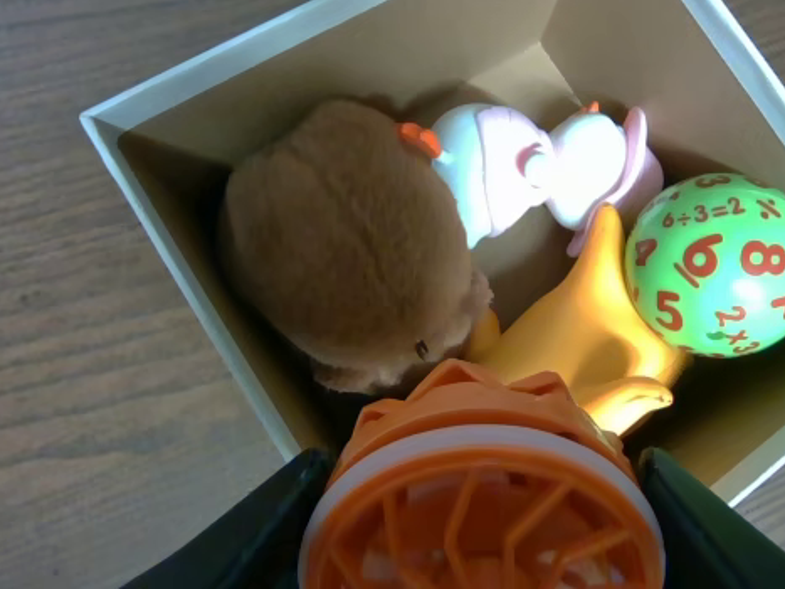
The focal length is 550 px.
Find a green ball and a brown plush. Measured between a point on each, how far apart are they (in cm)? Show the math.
Green ball: at (723, 253), depth ~ 17.0 cm
Brown plush: at (342, 238), depth ~ 16.9 cm
Offset across the image ~ 11.9 cm
Depth offset = 17.0 - 16.9 = 0.1 cm
Total distance = sqrt(offset across the image**2 + depth offset**2) = sqrt(11.9**2 + 0.1**2) = 11.9 cm
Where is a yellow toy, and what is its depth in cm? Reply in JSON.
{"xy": [580, 335], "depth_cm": 20.0}
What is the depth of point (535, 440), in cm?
7.3
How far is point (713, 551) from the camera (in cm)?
6.3
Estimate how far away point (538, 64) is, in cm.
27.3
